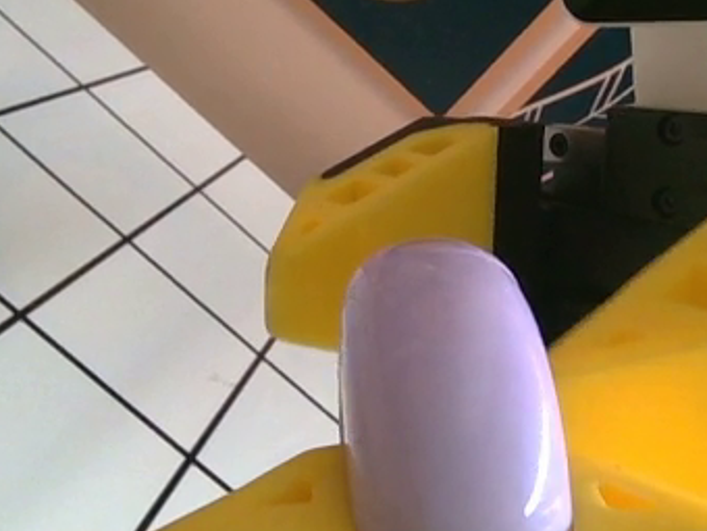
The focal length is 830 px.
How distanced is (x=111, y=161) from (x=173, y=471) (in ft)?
0.72

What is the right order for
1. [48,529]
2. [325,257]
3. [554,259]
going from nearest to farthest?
[325,257] < [554,259] < [48,529]

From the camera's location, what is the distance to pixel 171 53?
2.342 feet

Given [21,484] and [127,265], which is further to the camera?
[127,265]

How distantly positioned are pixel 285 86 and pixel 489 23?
7.12 inches

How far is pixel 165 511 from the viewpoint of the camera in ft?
1.21

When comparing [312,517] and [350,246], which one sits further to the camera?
[350,246]

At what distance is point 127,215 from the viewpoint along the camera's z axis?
0.49m

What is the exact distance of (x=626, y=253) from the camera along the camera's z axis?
0.18m

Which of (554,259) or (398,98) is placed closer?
(554,259)

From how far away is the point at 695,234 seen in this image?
114mm

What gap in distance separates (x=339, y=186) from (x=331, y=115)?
54.6 centimetres

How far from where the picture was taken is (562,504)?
0.07 metres

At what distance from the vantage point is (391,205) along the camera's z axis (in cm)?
16.1

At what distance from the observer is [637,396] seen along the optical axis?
0.314ft

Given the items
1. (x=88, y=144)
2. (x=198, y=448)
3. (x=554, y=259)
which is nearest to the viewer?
(x=554, y=259)

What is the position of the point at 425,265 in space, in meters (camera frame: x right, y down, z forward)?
(0.007, 0.000, 0.082)

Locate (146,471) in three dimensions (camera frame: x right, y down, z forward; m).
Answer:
(-0.088, 0.088, 0.376)

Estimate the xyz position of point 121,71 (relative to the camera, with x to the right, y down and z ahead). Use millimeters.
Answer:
(-167, -141, 610)

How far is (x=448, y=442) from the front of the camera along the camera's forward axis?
0.07 m

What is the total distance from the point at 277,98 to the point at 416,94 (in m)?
0.12

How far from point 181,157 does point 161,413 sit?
23.2cm

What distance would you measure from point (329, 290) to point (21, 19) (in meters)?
0.49
